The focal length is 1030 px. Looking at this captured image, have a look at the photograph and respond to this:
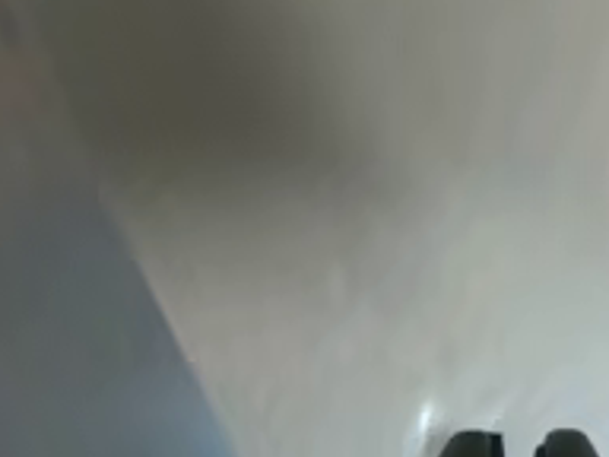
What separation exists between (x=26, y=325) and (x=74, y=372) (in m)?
0.016

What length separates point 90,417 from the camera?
0.263 metres

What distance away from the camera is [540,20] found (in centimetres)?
23.4

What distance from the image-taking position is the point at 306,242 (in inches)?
9.69

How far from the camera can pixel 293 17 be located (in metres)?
0.234

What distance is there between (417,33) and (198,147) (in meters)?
0.055

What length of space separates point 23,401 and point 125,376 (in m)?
0.023

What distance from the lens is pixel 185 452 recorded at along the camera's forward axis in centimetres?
26.8

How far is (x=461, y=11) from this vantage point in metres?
0.235

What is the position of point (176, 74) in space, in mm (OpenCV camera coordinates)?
(-27, -34, 234)

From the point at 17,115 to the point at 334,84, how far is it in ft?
0.229

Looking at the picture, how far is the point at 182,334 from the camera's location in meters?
0.256

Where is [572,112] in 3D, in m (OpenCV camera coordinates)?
(0.064, -0.027, 0.239)

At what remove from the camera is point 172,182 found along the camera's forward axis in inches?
9.42

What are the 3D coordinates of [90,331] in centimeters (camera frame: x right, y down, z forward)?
(-4.8, 2.3, 25.7)

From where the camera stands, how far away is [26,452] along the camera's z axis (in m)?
0.263
